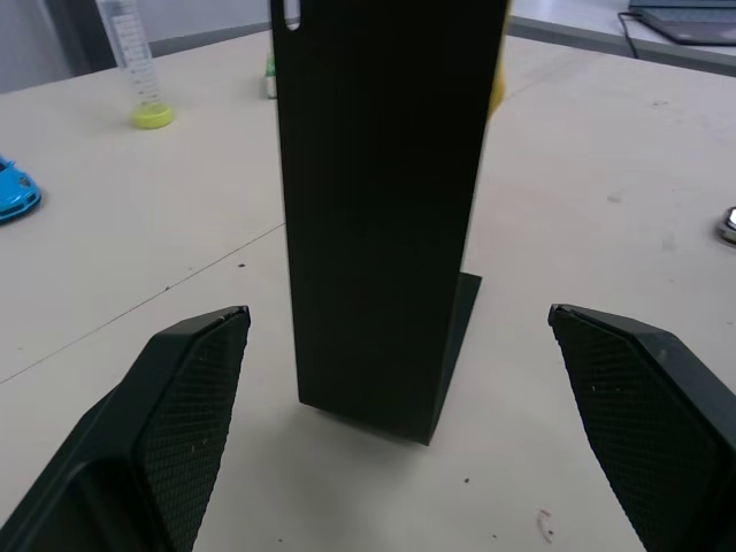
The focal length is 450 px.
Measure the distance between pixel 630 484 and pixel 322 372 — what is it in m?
0.098

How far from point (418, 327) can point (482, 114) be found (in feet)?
0.198

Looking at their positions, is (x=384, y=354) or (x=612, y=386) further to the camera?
(x=384, y=354)

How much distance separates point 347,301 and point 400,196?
38 mm

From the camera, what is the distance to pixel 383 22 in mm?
86

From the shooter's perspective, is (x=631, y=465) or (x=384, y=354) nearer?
(x=631, y=465)

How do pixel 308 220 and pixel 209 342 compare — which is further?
pixel 308 220

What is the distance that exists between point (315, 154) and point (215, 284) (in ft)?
0.527

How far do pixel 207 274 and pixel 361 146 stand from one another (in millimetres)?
178

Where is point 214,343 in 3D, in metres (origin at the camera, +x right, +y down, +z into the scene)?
(-0.027, 0.012, 0.081)

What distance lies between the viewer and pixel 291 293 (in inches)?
5.33

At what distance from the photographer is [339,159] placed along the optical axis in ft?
0.344

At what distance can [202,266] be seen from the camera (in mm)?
260

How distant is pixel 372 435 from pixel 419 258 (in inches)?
3.69

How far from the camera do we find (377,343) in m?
0.135

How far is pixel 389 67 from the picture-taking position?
90 mm

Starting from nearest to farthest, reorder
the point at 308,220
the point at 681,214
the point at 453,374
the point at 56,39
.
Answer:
1. the point at 308,220
2. the point at 453,374
3. the point at 681,214
4. the point at 56,39

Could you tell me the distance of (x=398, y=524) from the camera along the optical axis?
0.151 metres

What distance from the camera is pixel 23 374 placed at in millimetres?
203

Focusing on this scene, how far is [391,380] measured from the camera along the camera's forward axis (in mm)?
142

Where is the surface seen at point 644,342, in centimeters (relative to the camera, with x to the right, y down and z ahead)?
(4.6, 1.1, 7.1)

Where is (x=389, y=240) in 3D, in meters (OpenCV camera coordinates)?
(0.007, -0.008, 0.113)

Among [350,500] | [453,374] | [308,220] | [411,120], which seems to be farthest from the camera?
[453,374]
